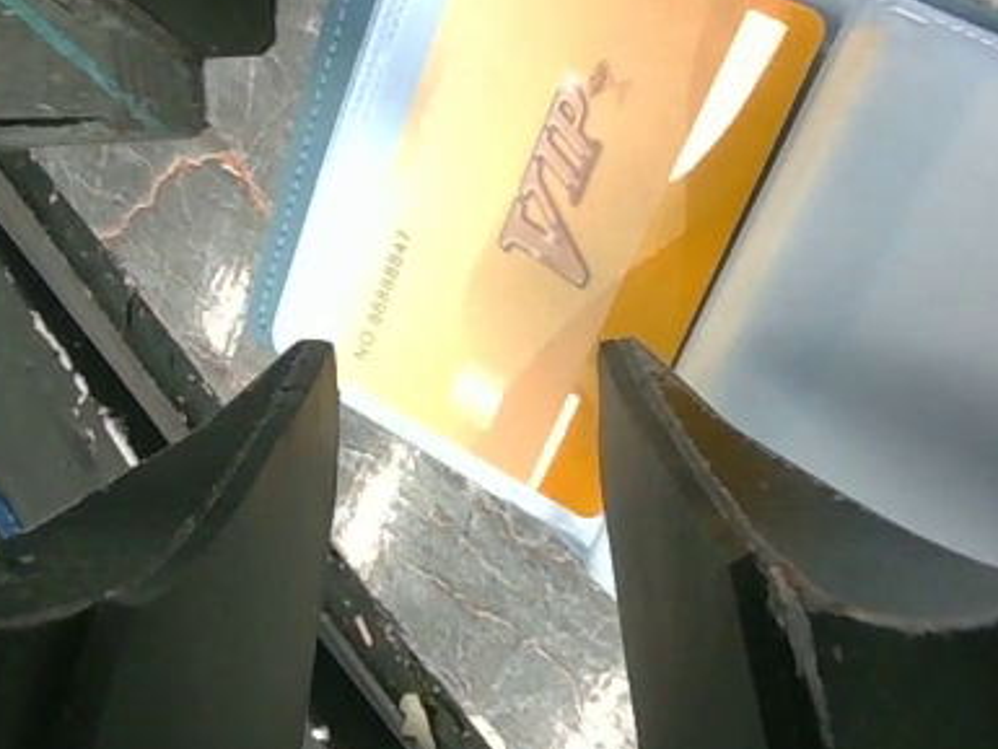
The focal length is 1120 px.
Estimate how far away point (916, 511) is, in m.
0.140
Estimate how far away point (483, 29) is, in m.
0.170
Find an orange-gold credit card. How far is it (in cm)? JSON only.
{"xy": [615, 71], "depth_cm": 16.2}
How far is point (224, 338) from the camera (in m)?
0.259
